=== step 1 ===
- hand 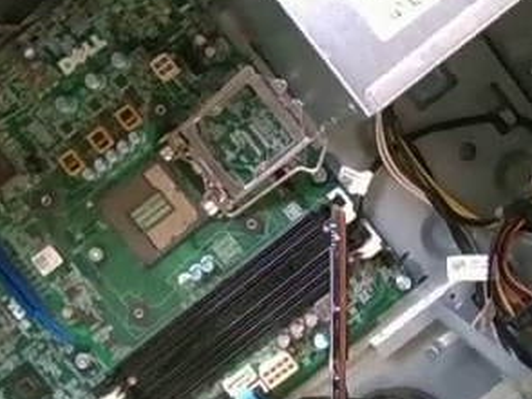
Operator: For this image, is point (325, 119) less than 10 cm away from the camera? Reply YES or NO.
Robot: NO.
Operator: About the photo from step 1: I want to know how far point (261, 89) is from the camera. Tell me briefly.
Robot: Point (261, 89) is at a depth of 34.6 cm.
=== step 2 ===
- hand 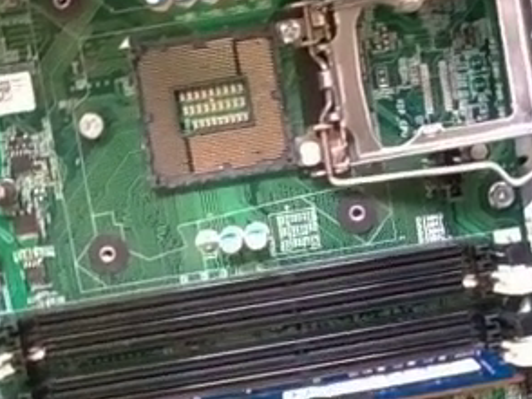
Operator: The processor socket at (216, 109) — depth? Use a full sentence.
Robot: The camera depth at the processor socket at (216, 109) is 21.1 cm.
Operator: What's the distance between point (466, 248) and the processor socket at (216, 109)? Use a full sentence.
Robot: The straight-line distance between point (466, 248) and the processor socket at (216, 109) is 8.3 cm.
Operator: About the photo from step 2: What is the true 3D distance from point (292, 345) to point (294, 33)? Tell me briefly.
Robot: Point (292, 345) and point (294, 33) sit about 9.1 cm from each other.
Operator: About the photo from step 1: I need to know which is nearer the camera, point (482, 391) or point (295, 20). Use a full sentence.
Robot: Between point (482, 391) and point (295, 20), the one closer to the camera is point (295, 20).
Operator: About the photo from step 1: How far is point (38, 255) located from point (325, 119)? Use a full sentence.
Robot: Measured in 3D, the distance from point (38, 255) to point (325, 119) is 16.5 cm.
